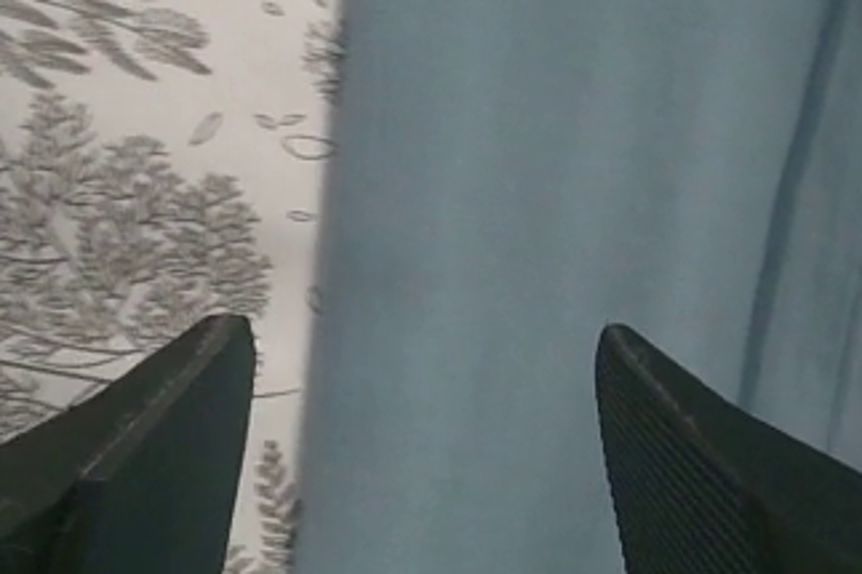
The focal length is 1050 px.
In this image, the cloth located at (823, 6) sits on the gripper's right.
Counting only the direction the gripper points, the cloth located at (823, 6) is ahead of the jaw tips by 11 centimeters.
